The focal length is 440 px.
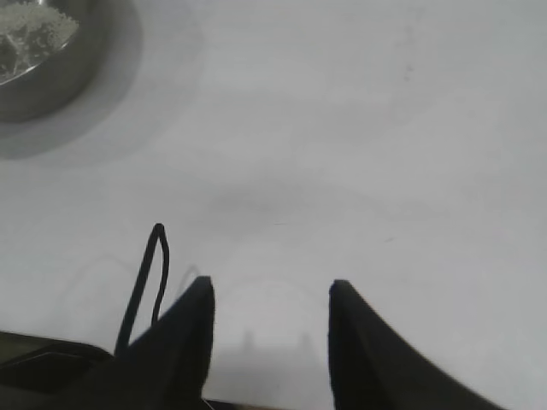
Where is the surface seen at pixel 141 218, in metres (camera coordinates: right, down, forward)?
(-0.086, 0.015, 0.281)

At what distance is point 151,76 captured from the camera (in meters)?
0.323

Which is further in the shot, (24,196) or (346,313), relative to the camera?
(24,196)

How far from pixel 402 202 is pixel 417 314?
0.237ft

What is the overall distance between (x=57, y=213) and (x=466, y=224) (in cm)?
26.2

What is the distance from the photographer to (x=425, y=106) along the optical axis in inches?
12.54

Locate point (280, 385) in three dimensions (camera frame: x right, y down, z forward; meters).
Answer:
(0.003, 0.106, 0.246)

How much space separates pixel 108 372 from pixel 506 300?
258mm

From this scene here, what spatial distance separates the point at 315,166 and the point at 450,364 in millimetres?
144

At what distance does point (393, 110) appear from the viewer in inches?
12.45

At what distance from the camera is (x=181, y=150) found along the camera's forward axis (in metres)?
0.301

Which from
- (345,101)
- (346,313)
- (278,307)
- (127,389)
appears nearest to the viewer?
(127,389)

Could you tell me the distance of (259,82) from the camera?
0.323 meters

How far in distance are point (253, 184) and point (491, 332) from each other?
0.557 feet

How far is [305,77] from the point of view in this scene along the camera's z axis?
32.6cm

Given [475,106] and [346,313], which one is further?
[475,106]

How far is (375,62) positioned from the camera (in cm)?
33.2

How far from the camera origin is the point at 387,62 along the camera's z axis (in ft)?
1.090

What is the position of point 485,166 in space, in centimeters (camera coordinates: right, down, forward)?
(14.3, -2.0, 30.1)

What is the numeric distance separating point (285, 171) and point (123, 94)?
0.428ft

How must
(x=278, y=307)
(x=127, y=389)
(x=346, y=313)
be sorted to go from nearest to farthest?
1. (x=127, y=389)
2. (x=346, y=313)
3. (x=278, y=307)

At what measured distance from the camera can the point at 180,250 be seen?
0.274 m

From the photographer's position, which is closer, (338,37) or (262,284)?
(262,284)
